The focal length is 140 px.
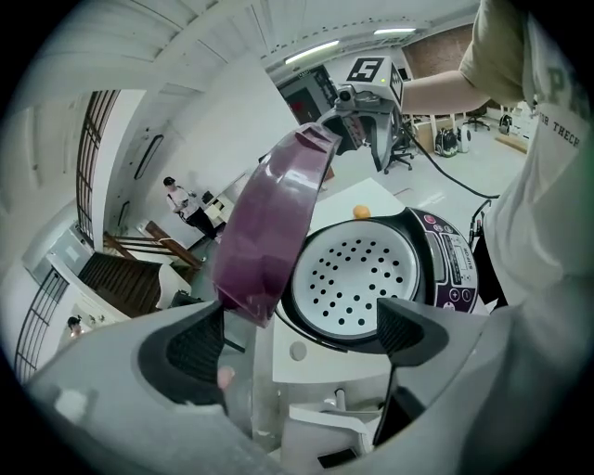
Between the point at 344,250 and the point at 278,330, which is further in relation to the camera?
the point at 278,330

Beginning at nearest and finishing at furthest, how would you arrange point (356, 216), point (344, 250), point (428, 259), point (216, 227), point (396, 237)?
1. point (428, 259)
2. point (396, 237)
3. point (344, 250)
4. point (356, 216)
5. point (216, 227)

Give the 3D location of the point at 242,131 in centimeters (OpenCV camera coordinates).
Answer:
(-99.6, -180.6, 205.0)

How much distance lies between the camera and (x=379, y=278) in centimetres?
23.5

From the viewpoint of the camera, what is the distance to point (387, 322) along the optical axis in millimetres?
80

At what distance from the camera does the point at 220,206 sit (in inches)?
97.30

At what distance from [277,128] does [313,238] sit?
8.555 ft

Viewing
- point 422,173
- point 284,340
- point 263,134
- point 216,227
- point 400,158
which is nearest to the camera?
point 284,340

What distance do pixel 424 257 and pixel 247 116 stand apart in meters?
2.888

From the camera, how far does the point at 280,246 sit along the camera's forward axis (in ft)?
0.296

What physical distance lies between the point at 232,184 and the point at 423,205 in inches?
116.72

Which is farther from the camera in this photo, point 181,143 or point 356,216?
point 181,143

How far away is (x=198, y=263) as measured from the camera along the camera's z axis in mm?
2412

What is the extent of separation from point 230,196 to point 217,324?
3.129m

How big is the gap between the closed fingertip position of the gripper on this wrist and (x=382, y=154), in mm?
173

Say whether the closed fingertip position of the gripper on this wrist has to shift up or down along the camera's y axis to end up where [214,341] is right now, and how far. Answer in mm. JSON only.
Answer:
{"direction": "down", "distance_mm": 20}

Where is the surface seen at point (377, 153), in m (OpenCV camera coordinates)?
(0.092, -0.094, 0.140)

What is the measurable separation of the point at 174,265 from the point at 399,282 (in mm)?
3619

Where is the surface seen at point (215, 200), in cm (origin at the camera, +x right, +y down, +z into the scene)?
(-160.4, -62.5, 242.7)

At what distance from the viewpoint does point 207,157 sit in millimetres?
2212

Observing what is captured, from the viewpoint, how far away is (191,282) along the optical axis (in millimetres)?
2254

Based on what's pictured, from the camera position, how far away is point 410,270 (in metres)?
0.179

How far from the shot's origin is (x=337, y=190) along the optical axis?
7.196ft

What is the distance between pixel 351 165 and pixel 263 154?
173.9 centimetres

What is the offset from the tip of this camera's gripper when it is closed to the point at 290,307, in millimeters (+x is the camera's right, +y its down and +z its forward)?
(-23, 87, 134)

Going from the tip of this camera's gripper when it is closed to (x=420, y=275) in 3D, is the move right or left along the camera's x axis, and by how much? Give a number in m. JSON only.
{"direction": "right", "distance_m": 0.173}

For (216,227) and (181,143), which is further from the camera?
(216,227)
